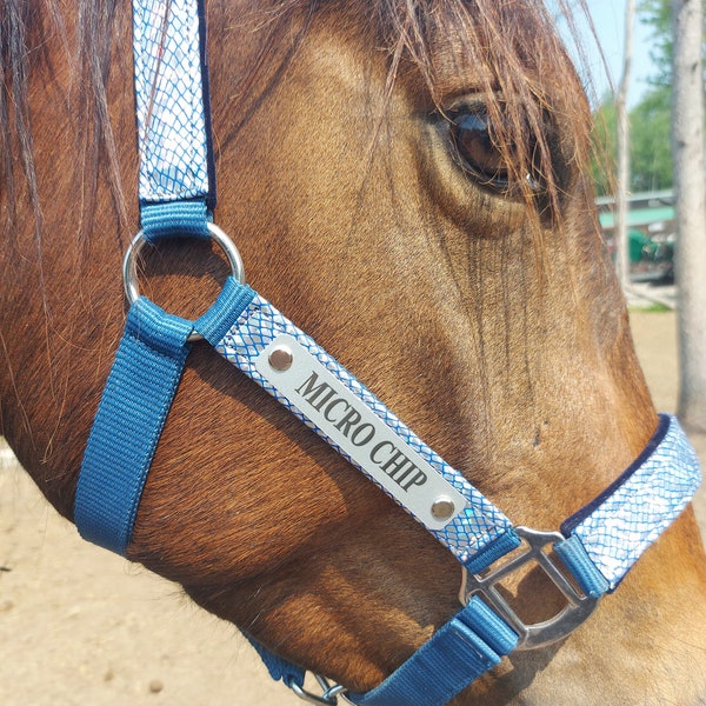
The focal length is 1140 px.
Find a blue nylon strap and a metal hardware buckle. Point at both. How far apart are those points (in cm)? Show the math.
Blue nylon strap: pixel (128, 425), depth: about 48.3 cm
Metal hardware buckle: pixel (552, 573), depth: about 49.1 cm
Gap across the image: about 19.2 cm
Depth gap = 49.1 - 48.3 = 0.8 cm
Straight-line distance = sqrt(gap across the image^2 + depth gap^2) = sqrt(19.2^2 + 0.8^2) = 19.2 cm
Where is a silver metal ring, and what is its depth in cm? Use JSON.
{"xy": [142, 242], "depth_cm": 48.1}
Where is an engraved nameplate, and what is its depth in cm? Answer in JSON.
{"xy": [359, 432], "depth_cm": 48.4}
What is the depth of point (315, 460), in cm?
49.2
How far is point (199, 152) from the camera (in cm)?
47.7
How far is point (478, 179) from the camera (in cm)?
47.8
